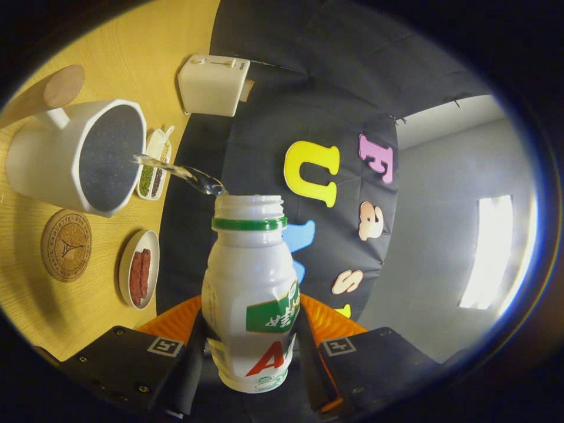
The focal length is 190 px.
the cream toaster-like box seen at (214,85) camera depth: 0.334 meters.
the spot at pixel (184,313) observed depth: 0.091 meters.
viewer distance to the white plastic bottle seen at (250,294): 0.081 meters.
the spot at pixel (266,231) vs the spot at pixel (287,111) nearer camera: The spot at pixel (266,231).
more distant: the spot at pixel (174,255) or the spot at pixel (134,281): The spot at pixel (174,255).
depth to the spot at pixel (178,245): 0.649 meters.
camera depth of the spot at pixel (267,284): 0.084 meters.
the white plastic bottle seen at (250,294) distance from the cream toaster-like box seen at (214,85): 0.477 meters.
